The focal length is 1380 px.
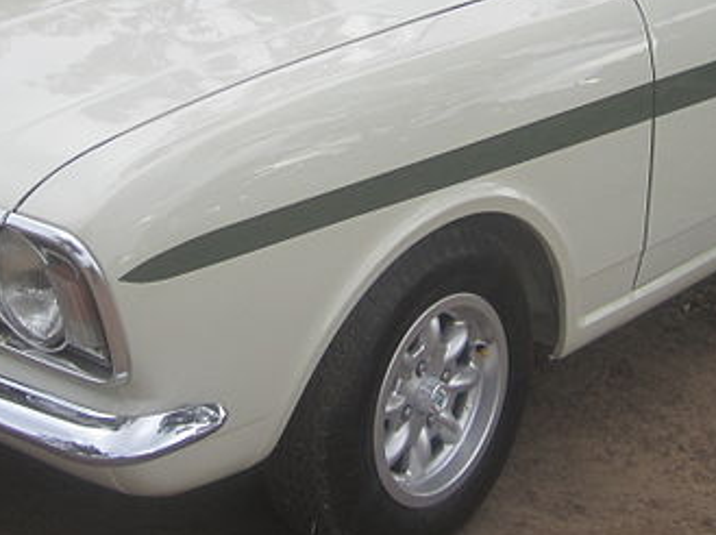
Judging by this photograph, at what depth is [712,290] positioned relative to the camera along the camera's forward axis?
4.41 metres

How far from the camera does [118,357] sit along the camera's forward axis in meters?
2.30

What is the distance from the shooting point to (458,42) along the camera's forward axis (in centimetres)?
275

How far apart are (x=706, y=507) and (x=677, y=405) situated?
51 cm

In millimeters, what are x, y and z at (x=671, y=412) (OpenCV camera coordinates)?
(817, 373, 3637)

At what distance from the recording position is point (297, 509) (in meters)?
2.76

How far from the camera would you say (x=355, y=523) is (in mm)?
2783

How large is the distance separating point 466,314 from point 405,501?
1.33 feet

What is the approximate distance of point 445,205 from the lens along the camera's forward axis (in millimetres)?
2664

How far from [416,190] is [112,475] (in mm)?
770

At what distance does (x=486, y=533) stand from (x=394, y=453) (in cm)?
37

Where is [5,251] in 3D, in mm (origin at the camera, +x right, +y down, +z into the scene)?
(-597, -29, 2336)

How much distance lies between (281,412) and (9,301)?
52cm

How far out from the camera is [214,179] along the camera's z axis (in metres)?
2.29

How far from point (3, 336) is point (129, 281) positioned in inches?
14.8

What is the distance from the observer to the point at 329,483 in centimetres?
267

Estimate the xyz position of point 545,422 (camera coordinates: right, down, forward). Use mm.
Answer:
(481, 396, 3589)

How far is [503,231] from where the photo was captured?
114 inches
